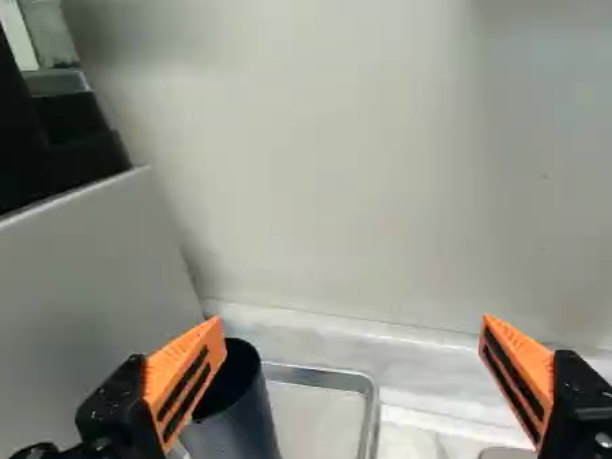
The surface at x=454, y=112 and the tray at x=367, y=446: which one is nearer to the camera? The surface at x=454, y=112 is closer to the camera.
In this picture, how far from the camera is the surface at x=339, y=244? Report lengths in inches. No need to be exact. Around 15 in.
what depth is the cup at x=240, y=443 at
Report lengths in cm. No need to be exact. The cup at x=240, y=443 sits about 28 cm away.
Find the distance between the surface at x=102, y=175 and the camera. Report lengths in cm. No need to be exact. The depth is 32 cm.
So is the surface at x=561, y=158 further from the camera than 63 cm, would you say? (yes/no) no
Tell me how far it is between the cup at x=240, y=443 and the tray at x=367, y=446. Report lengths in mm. My estimate is 152 mm.
